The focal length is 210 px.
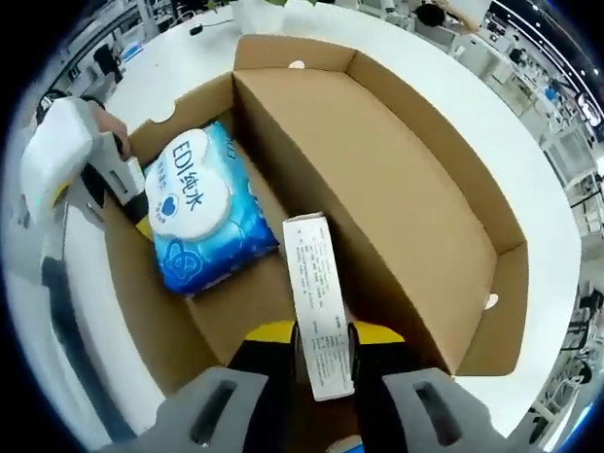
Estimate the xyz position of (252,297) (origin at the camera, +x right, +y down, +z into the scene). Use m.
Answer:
(-0.045, 0.063, 0.171)

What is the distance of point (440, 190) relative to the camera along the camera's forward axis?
0.468 feet

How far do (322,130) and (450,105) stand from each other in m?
0.33

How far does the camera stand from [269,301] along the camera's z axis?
0.17 meters

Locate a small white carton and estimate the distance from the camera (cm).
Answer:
(319, 305), 11.2 cm

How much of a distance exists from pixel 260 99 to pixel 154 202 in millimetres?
116

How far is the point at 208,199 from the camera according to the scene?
0.13m

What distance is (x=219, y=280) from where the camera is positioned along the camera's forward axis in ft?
0.52

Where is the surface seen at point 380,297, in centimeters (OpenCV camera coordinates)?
(4.7, 4.3, 11.1)

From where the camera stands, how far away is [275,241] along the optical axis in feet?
0.52

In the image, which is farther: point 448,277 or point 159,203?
point 159,203

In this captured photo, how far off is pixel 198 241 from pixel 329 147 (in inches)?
4.28

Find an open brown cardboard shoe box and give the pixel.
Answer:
(400,179)

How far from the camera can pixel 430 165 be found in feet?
0.51

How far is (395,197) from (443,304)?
7.1cm

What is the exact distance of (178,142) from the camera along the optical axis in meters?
0.15

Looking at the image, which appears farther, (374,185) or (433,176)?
(433,176)

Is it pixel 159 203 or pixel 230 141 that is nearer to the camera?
pixel 159 203

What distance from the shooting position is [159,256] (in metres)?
0.13
